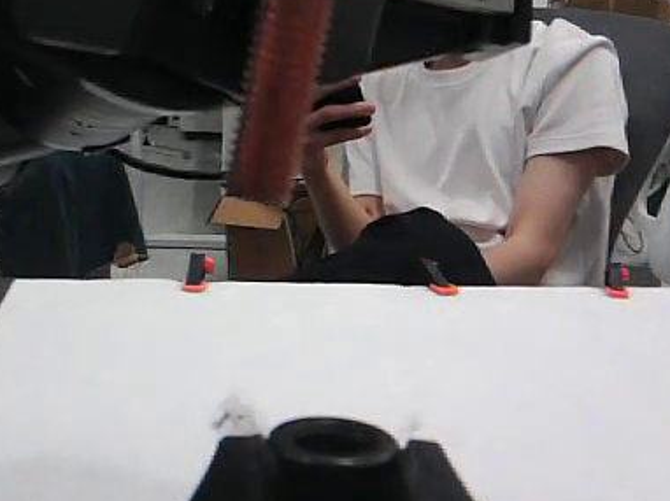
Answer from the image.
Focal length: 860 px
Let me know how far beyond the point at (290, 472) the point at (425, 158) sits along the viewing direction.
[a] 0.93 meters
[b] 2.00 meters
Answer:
[a]
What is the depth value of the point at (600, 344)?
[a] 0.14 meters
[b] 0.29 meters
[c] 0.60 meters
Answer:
[c]
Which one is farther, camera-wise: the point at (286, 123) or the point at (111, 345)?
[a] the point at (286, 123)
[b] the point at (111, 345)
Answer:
[b]
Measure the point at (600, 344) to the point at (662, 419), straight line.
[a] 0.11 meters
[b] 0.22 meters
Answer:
[a]
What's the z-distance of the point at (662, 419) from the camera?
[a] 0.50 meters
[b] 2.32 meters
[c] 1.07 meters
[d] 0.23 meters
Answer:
[a]
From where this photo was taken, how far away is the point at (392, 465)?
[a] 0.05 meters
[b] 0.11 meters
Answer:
[b]
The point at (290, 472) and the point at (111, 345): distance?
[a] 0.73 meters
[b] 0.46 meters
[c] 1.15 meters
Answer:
[b]
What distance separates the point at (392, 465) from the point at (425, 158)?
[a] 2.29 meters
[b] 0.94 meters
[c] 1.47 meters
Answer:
[b]
